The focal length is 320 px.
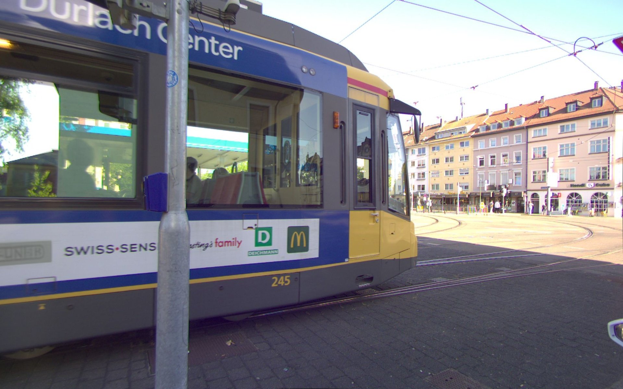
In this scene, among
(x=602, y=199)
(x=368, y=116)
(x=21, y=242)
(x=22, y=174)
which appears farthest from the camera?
(x=602, y=199)

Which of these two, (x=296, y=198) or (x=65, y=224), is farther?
(x=296, y=198)

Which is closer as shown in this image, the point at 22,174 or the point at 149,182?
the point at 149,182

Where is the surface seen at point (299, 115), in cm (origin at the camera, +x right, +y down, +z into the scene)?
(-16, -85, 348)

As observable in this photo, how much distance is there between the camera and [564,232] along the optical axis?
13.5m

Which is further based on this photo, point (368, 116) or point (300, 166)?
point (368, 116)

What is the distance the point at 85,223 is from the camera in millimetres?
2461

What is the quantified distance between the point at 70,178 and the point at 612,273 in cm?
867

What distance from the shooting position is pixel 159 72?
5.24 ft

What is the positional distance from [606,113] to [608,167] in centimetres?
737

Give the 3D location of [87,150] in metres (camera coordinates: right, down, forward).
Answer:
(-1.75, -0.34, 2.47)

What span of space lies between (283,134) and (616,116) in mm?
60431

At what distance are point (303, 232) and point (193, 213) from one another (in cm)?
118

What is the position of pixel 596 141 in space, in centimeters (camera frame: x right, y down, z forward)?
(4126, -781, 4666)

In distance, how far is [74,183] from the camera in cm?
240

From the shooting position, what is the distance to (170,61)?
5.11ft

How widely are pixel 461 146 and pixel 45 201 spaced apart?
7147cm

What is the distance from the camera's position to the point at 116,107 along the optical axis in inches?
99.0

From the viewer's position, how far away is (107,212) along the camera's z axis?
250cm

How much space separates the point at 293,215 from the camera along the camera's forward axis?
11.2 feet

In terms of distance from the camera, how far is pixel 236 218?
306cm

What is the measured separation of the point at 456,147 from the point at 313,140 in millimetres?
69997

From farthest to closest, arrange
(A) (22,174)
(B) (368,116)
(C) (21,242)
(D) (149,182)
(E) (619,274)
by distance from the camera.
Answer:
(E) (619,274) > (B) (368,116) > (A) (22,174) > (C) (21,242) > (D) (149,182)
